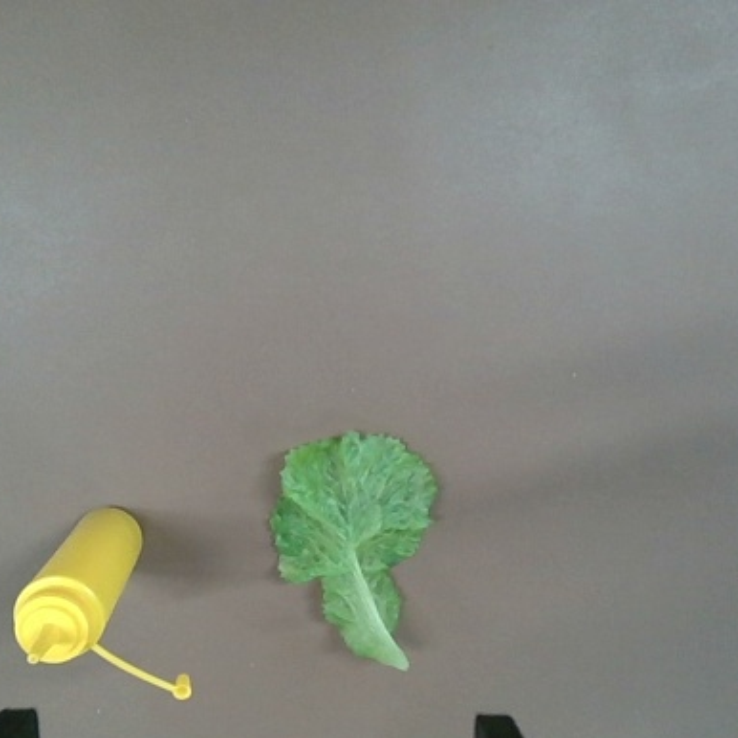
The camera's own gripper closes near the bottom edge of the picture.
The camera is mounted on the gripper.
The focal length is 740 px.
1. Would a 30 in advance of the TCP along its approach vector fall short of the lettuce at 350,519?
no
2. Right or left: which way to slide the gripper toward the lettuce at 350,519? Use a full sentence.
To bring the tool in line with the lettuce at 350,519, nudge it right.
